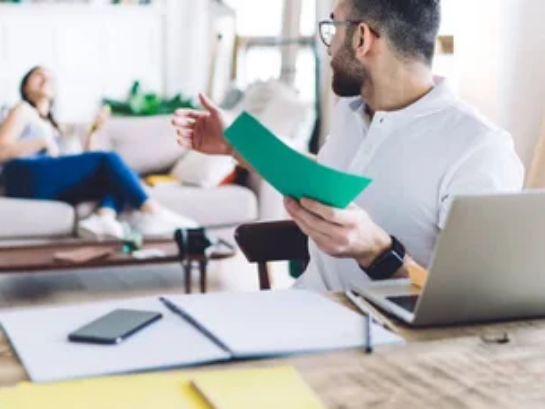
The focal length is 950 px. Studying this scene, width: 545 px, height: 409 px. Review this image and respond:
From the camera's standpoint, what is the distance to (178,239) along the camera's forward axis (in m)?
4.00

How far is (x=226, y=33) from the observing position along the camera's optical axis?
8605 millimetres

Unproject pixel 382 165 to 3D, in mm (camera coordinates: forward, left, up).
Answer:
(1989, -231, 81)

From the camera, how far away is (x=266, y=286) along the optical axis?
2.05 metres

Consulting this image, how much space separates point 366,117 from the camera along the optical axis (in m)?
2.15

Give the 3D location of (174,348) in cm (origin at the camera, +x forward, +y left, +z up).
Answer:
(119, 12, -18)

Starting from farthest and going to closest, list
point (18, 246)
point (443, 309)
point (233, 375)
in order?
1. point (18, 246)
2. point (443, 309)
3. point (233, 375)

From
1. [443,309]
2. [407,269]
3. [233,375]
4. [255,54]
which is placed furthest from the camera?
[255,54]

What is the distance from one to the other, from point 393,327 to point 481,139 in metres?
0.71

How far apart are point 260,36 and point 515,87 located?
3648 millimetres

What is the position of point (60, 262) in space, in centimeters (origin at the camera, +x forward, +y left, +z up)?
(395, 88, -24)

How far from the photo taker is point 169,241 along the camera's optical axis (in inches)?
172

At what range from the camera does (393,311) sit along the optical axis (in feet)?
4.48

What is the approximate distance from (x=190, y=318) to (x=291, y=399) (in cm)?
29

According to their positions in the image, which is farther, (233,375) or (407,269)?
(407,269)

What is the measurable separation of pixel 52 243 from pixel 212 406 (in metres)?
3.47

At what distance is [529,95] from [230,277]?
181cm

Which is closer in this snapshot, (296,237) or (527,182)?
(296,237)

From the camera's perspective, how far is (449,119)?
6.49ft

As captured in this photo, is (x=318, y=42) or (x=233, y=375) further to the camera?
(x=318, y=42)

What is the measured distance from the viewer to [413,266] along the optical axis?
1598 mm

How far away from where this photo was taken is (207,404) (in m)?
1.03

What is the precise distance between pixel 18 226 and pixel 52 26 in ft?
15.3
